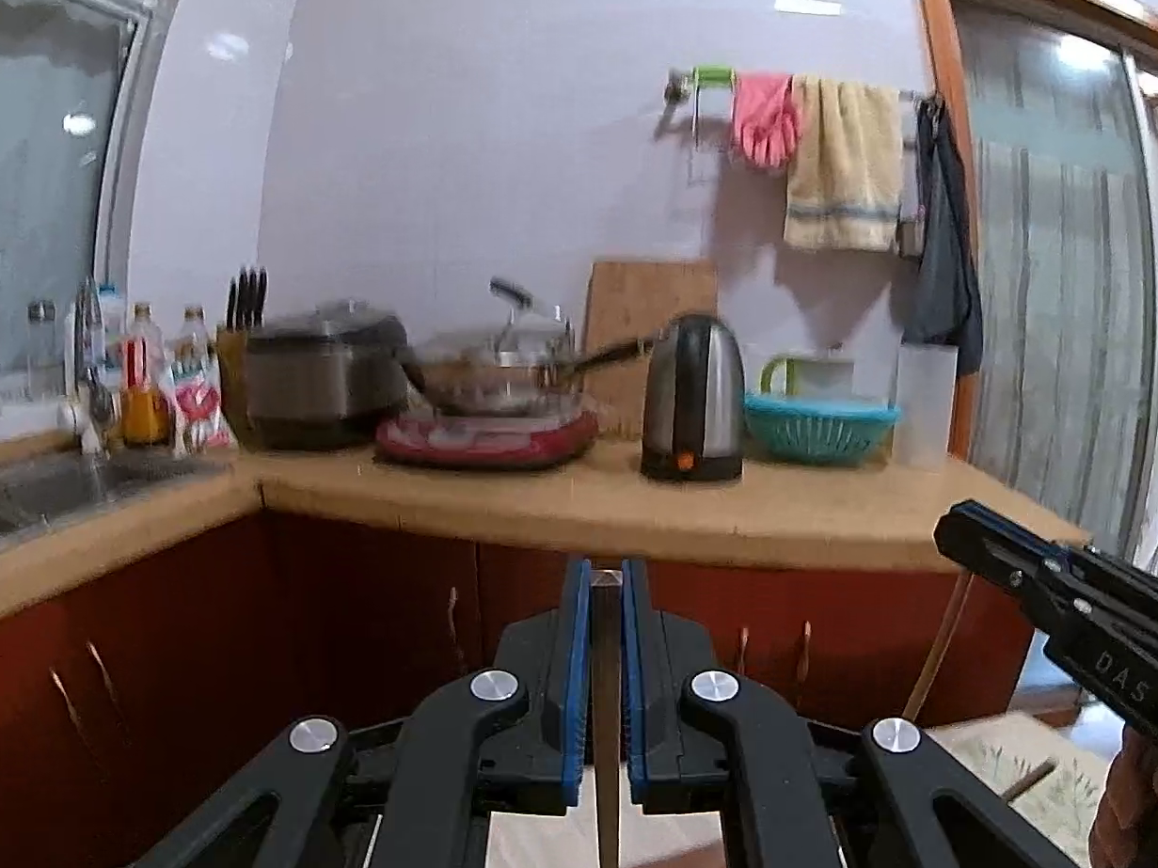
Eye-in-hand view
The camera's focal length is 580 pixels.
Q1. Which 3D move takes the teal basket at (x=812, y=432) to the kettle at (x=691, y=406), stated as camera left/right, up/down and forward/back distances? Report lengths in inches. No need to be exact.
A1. left: 8 in / up: 1 in / back: 5 in

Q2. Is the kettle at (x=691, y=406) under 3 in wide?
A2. no

